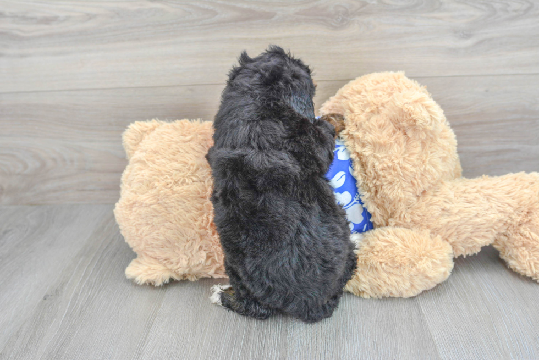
> In terms of distance to the camera, which is greater: the black puppy at pixel (276, 195) or the tan teddy bear at pixel (169, 202)?
A: the black puppy B: the tan teddy bear
B
> Estimate how far from the lens pixel (407, 156) is.
A: 96.9 cm B: 56.1 cm C: 167.6 cm
B
> Range to pixel (365, 198)?
A: 86.9 cm B: 193.0 cm C: 58.3 cm D: 129.5 cm
C
> What depth would a depth sensor at the camera report for pixel (55, 227)?
A: 153.1 cm B: 107.5 cm C: 53.0 cm D: 75.4 cm
D
> Find out if pixel (486, 25) is farther than 31 cm from the camera
A: No B: Yes
B
> Report the point-to-point distance between the tan teddy bear at pixel (169, 202) and the black puppy at pixel (276, 195).
A: 15.5 cm B: 33.1 cm C: 22.6 cm
A
